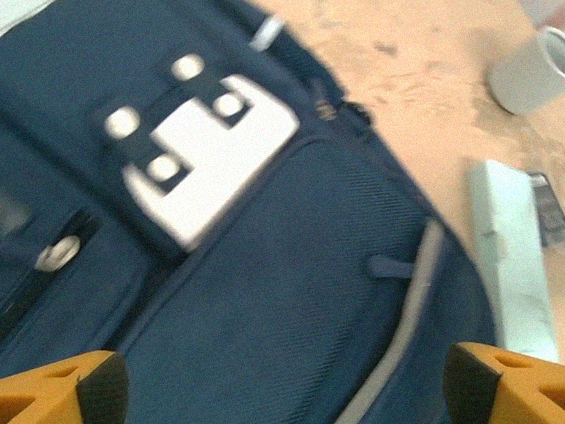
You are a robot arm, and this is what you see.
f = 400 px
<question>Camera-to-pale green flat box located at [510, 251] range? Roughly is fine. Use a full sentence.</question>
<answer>Along the camera's viewing axis, the pale green flat box located at [510, 251] is 38 centimeters out.</answer>
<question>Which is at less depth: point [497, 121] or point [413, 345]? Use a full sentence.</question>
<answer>Point [497, 121] and point [413, 345] differ in depth, and the closer of them is point [413, 345].</answer>
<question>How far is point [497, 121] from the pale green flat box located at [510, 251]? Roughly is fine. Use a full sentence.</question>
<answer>The distance of point [497, 121] from the pale green flat box located at [510, 251] is about 19 centimeters.</answer>
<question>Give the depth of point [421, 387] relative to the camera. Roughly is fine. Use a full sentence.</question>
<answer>Relative to the camera, point [421, 387] sits at a depth of 23 centimeters.</answer>
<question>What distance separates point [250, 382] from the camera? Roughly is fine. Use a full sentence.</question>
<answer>The depth of point [250, 382] is 21 centimeters.</answer>
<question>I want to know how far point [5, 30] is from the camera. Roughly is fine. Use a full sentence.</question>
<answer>Seen from the camera, point [5, 30] lies at a depth of 22 centimeters.</answer>
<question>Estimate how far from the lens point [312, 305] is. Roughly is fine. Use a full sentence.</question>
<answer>Point [312, 305] has a depth from the camera of 23 centimeters.</answer>
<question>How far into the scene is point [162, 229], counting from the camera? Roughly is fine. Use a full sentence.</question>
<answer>Looking through the camera, point [162, 229] is about 22 centimeters away.</answer>
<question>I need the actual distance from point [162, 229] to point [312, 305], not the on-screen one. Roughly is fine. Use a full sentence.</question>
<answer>The 3D distance between point [162, 229] and point [312, 305] comes to 9 centimeters.</answer>
